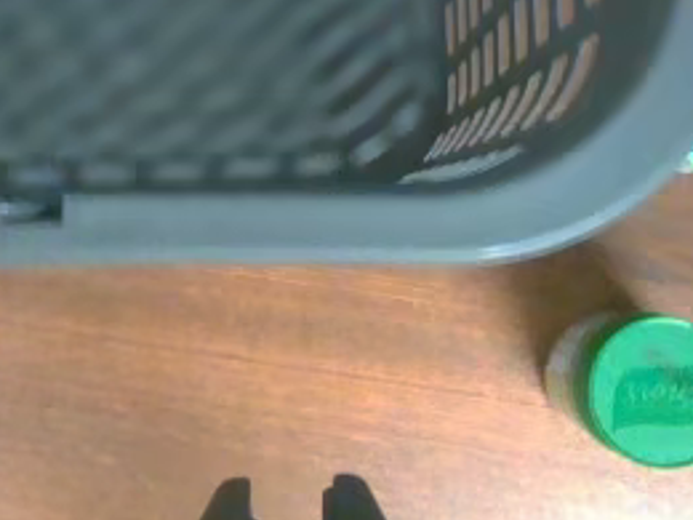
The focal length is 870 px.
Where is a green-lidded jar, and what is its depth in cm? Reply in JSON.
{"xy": [641, 377], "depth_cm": 37.3}
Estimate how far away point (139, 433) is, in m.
0.46
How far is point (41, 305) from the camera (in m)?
0.47
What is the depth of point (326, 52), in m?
0.45
